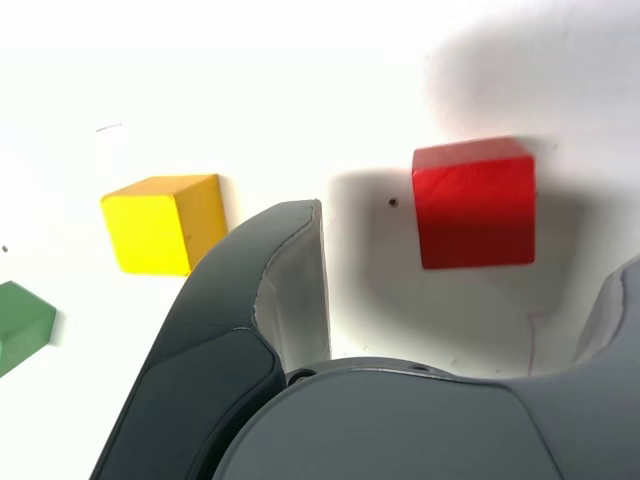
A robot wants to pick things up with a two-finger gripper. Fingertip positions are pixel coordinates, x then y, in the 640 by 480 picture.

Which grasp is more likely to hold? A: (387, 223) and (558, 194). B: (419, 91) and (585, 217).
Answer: A

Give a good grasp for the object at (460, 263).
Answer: [[391, 204], [549, 186]]

